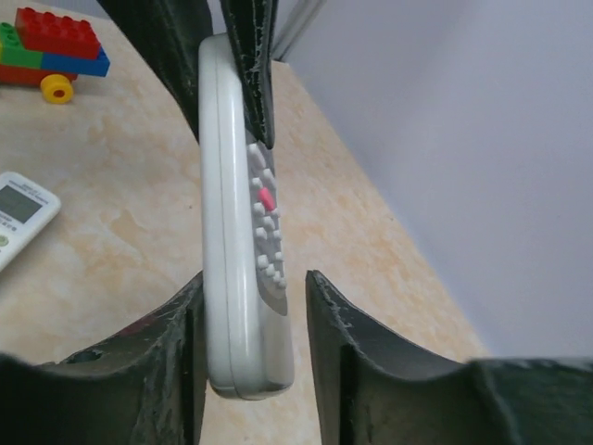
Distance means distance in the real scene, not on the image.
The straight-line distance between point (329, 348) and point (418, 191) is 63.2 centimeters.
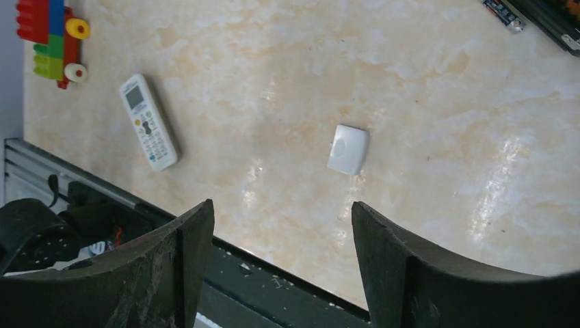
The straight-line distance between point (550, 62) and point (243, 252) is 37.5 centimeters.
